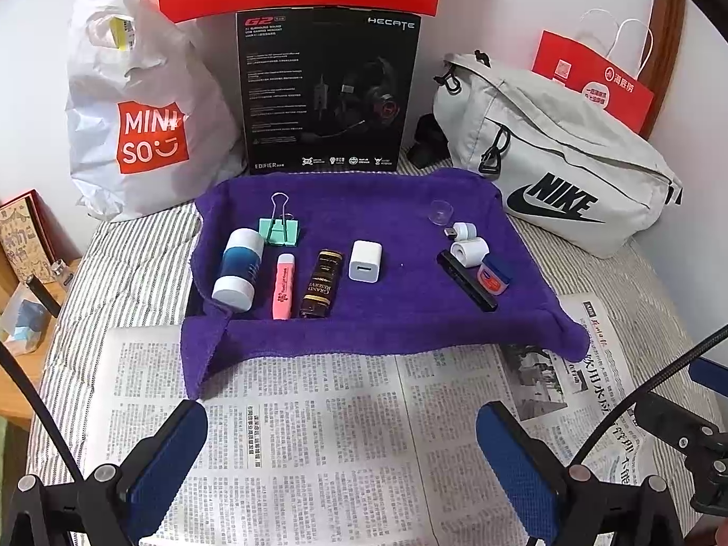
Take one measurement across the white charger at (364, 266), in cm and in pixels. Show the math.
Actual span ≈ 3.8 cm
Edges: (362, 282), (368, 241)
Span in pixels = √((368 − 362)² + (282 − 241)²) = 41 px
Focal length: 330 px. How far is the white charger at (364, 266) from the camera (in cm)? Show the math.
Distance from the camera = focal length × actual span ÷ span in pixels = 330 × 3.8 ÷ 41 = 30.6 cm
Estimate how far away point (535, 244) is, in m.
0.366
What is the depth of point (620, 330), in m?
0.292
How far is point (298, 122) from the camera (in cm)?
35.6
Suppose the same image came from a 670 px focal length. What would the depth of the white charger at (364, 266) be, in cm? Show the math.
Distance from the camera = focal length × actual span ÷ span in pixels = 670 × 3.8 ÷ 41 = 62.1 cm
